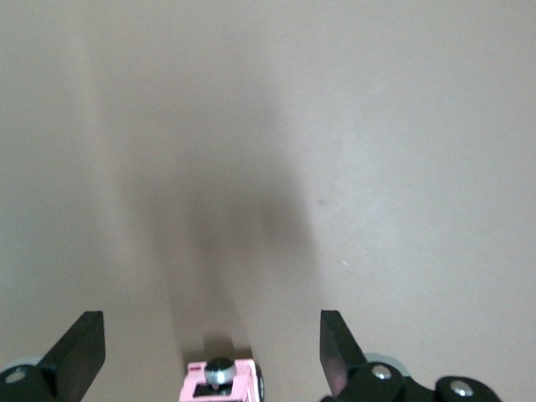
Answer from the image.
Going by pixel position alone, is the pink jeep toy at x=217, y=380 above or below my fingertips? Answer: The pink jeep toy at x=217, y=380 appears below the fingertips in the photo.
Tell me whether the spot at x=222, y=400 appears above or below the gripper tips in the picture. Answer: The spot at x=222, y=400 appears below the gripper tips in the picture.
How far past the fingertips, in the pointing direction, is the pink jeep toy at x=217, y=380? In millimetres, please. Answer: That'd be 73 millimetres.
